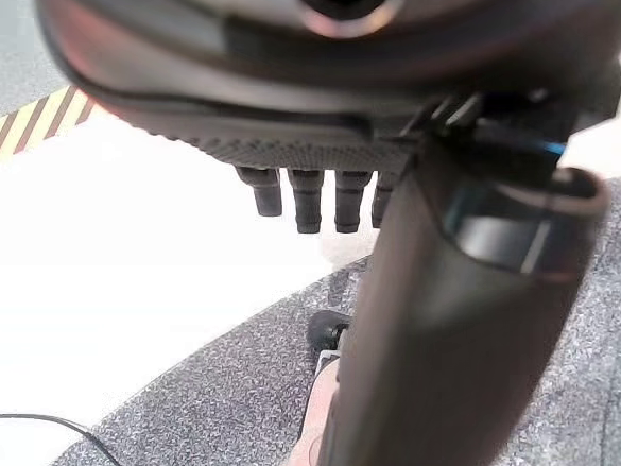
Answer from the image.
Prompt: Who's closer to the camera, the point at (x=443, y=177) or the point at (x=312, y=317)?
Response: The point at (x=443, y=177).

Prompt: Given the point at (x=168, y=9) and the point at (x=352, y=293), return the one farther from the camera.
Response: The point at (x=352, y=293).

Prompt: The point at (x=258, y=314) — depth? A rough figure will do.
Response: 493 millimetres.

